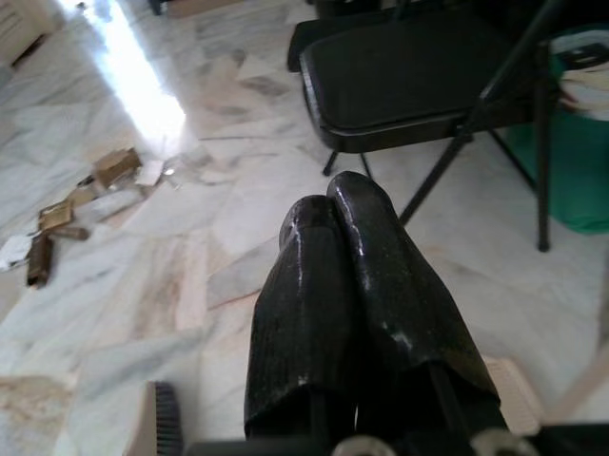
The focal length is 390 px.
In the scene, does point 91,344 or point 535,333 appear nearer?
point 535,333

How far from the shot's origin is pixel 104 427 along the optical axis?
0.818 metres

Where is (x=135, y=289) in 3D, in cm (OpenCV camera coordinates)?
(-46.6, 18.0, 104.1)

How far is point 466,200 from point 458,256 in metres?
0.171

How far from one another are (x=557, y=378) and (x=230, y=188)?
959 millimetres

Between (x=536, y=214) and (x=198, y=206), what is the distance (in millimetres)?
935

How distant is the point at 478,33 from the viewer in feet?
2.495

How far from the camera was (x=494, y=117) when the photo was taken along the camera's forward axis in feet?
1.922

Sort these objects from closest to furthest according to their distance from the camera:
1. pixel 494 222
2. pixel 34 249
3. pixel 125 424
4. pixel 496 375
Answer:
1. pixel 496 375
2. pixel 125 424
3. pixel 494 222
4. pixel 34 249

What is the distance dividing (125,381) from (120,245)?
446mm

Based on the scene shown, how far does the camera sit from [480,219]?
941mm

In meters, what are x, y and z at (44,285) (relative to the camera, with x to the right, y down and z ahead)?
(-0.780, 0.185, 1.133)

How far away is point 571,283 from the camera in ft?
2.676

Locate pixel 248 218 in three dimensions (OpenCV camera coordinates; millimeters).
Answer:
(-169, -15, 1121)

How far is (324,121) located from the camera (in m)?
0.634

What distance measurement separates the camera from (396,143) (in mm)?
611

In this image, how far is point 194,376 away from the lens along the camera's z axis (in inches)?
33.25

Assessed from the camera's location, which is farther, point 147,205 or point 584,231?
point 147,205

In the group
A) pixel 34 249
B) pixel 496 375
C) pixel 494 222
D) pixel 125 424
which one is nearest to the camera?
pixel 496 375

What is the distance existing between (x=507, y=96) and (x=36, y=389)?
115.8 centimetres

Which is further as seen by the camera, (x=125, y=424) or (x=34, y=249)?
(x=34, y=249)

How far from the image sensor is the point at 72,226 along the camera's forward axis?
1.260 m

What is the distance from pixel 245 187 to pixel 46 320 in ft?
2.175
